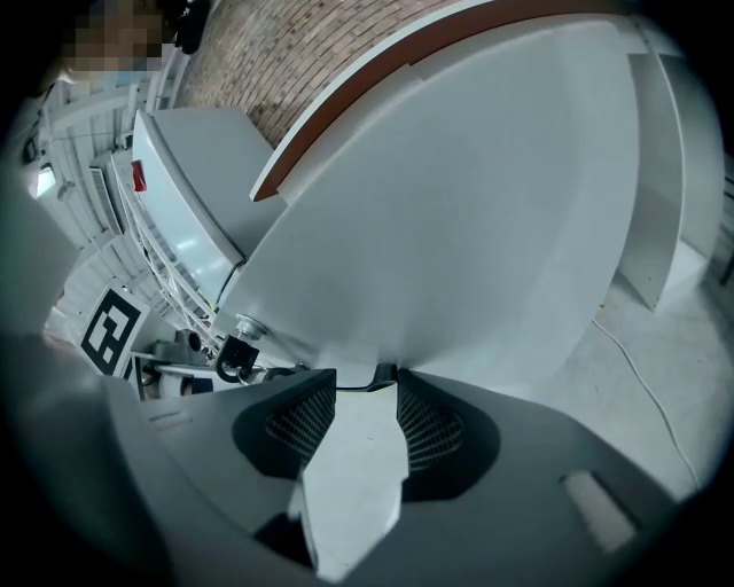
- How far does the camera sit from point (213, 235) in meters?
- About 0.404 meters
- depth from camera for point (330, 150)
Use meters.
- About 0.237 meters
- For this image, determine the depth of point (231, 224). Use meters.
- About 0.454 meters
- Need to know how much deeper point (231, 239) is than point (298, 141). Use meters.
- About 0.244 meters
- From where this photo was taken, how far away is point (286, 177) in meters?
- About 0.285 meters
- distance from camera to point (289, 181) in meters?
- About 0.290 meters
- Not the pixel distance, the real one: how far is point (298, 141) from point (330, 150) in meters?
- About 0.055 meters
